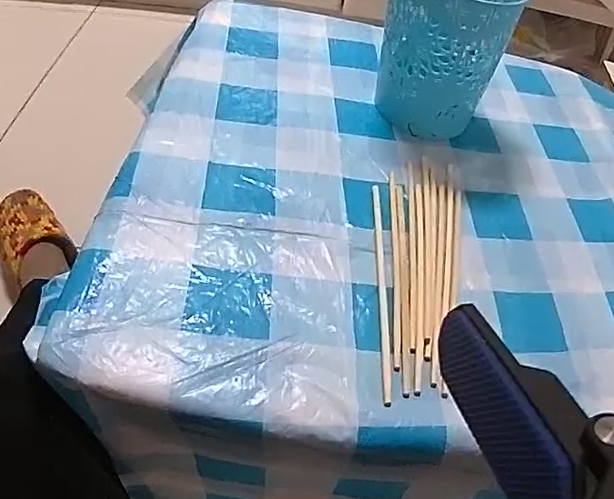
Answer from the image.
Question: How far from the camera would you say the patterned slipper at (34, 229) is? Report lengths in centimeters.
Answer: Approximately 76.4 cm.

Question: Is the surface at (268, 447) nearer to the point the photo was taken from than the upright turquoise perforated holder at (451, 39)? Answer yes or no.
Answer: Yes.

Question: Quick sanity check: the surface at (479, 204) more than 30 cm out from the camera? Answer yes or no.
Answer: Yes.

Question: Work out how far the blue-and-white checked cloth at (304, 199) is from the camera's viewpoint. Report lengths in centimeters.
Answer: Approximately 45.1 cm.

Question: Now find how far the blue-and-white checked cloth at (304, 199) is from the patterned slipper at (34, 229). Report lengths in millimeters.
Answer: Approximately 510 mm.

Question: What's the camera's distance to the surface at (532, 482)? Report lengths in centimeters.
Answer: Approximately 8.3 cm.

